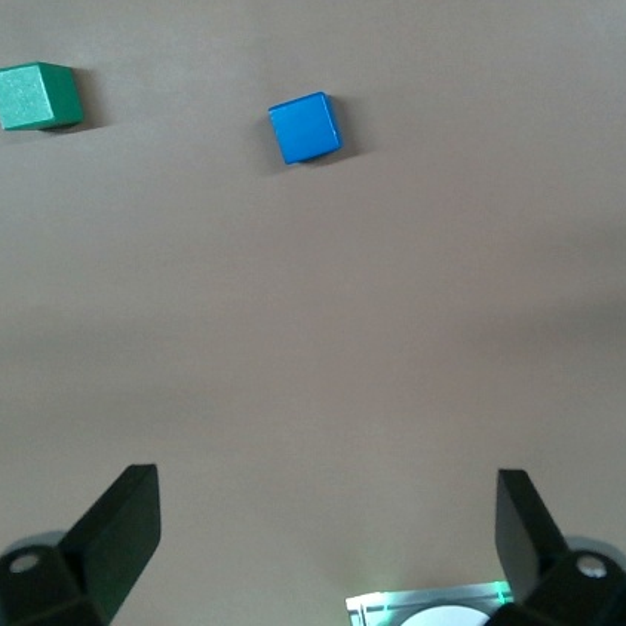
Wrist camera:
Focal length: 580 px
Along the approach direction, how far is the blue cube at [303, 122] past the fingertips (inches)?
13.0 in
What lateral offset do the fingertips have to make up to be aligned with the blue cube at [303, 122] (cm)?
left by 4.2 cm
